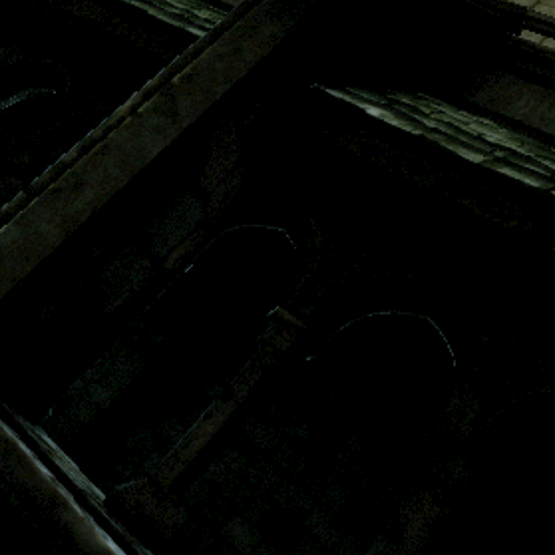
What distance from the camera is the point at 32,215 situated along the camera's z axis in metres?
2.96

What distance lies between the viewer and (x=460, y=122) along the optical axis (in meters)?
4.29

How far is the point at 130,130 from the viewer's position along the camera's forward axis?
125 inches

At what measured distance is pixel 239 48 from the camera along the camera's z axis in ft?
11.1

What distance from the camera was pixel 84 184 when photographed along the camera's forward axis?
303 centimetres

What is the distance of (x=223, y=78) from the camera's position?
3294 mm

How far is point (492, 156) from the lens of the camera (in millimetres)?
3552

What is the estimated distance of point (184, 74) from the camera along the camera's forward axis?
3348 millimetres

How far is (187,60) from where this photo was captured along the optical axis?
11.1 feet
